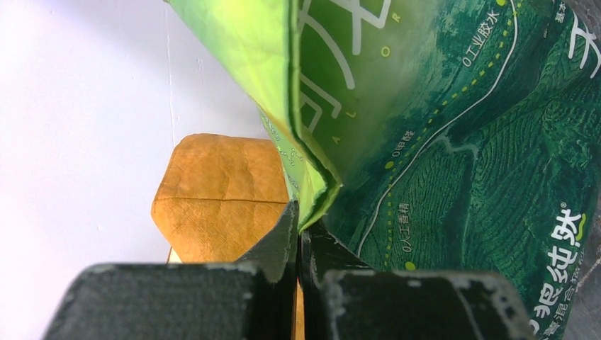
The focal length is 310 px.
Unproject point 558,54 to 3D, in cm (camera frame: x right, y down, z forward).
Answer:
(14.1, -6.5, 16.9)

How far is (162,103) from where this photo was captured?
1.662ft

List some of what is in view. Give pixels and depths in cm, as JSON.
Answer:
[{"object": "bag", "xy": [461, 142], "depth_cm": 18.7}]

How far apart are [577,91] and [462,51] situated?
7.9 centimetres

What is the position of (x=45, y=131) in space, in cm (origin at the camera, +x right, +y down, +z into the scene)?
(-37.8, -5.7, 44.1)

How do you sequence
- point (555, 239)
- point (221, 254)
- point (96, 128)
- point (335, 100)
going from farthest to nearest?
point (96, 128) > point (221, 254) > point (555, 239) > point (335, 100)

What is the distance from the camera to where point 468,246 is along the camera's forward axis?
0.188 metres

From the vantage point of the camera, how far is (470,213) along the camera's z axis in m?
0.189

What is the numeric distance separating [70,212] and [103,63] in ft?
0.775

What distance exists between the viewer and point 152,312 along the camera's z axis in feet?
0.101

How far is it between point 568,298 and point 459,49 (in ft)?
0.522

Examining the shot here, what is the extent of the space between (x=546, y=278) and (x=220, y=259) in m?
0.218

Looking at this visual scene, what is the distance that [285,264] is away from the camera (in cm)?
7.8

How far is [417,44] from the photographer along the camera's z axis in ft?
0.521

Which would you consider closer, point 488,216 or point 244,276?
point 244,276

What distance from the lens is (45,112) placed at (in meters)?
0.444

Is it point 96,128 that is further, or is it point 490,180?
point 96,128

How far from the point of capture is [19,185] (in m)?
0.423
